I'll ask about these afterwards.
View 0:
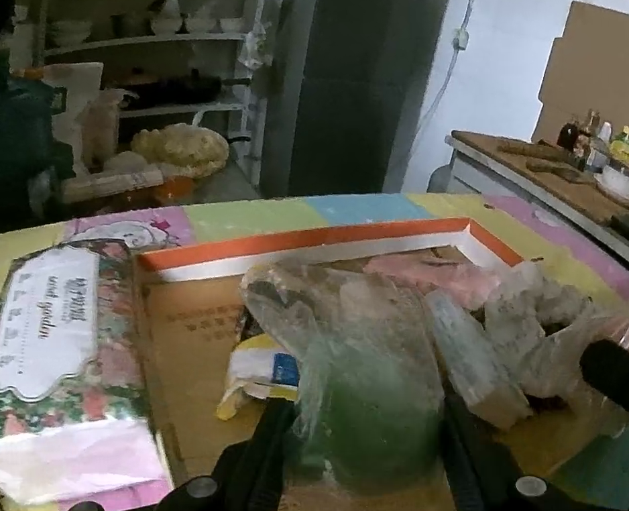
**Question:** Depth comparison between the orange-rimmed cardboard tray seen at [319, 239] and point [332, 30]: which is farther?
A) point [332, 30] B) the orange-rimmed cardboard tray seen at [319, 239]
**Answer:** A

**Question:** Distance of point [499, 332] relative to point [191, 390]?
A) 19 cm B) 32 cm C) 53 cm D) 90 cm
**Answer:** A

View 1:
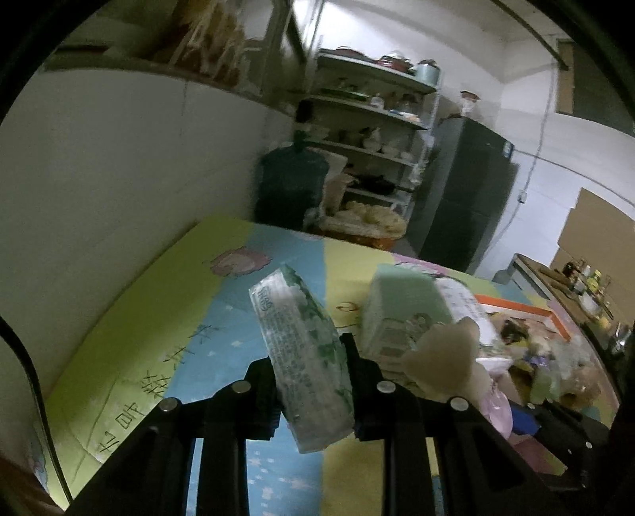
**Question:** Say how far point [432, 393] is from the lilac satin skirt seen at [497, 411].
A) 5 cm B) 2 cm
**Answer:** A

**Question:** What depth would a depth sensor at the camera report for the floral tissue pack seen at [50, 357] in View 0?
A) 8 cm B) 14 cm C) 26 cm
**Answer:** B

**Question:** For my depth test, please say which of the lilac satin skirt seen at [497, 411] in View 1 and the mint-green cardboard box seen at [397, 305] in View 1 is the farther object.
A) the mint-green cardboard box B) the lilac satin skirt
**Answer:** A

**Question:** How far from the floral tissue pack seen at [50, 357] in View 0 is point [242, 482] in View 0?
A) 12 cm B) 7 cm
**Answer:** A

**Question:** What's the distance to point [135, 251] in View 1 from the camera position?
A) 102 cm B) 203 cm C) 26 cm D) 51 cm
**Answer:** C

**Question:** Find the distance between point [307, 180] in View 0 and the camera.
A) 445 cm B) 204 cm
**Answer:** B

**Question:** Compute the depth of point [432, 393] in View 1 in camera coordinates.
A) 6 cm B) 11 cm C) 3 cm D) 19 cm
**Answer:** B

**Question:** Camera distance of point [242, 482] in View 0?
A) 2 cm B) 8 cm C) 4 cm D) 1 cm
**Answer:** B

